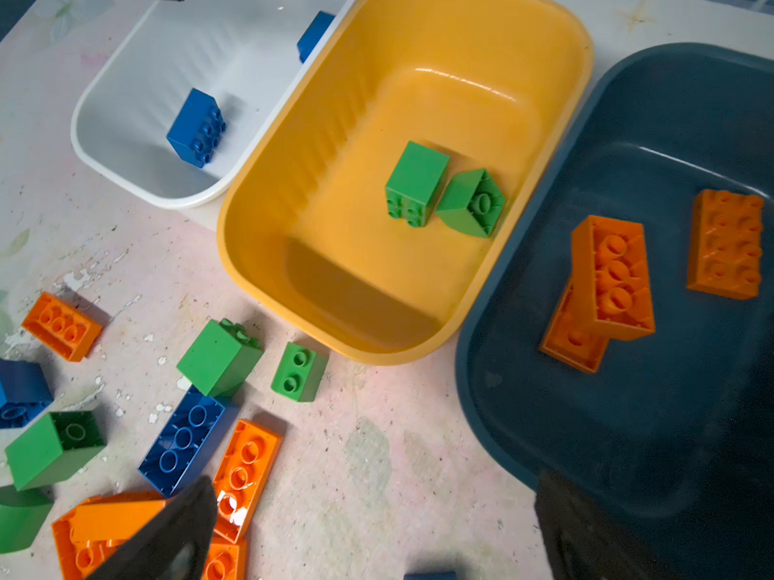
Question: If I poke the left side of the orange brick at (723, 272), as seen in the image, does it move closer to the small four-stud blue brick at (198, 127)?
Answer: no

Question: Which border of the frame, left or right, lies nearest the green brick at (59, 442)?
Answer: left

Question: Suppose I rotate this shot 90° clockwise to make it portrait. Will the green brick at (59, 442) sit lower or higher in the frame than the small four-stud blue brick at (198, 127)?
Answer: higher

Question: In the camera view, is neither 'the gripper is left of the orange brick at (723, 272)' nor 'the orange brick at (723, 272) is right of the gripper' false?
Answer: yes

